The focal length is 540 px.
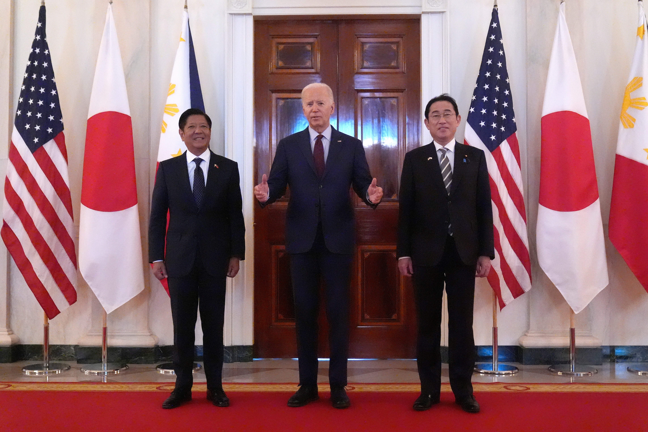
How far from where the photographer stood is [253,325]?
181 inches

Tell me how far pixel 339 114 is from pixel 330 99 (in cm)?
162

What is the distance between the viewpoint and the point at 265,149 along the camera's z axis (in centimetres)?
472

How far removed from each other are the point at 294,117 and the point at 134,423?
286cm

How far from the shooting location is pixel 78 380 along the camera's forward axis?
382 cm

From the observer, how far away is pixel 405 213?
3.05m

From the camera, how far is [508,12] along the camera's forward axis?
4.59m

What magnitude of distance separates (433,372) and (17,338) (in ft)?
11.6

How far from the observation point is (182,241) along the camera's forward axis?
9.96 ft

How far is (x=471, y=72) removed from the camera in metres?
4.57

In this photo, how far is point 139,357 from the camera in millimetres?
4422

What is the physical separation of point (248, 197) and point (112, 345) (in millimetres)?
1633

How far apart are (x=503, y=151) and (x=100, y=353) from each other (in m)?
3.62

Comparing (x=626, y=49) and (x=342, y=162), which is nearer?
(x=342, y=162)

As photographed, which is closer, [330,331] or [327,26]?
[330,331]

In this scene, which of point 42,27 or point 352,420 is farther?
point 42,27

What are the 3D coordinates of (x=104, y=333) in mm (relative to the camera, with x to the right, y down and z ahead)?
(-1716, 923, 4242)

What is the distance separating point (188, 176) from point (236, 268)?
1.98 feet

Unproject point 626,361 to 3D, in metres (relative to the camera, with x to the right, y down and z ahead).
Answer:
(2.48, 1.20, 4.45)

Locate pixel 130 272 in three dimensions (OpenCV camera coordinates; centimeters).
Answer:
(-151, 44, 422)

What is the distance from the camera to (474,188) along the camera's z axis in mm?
3002
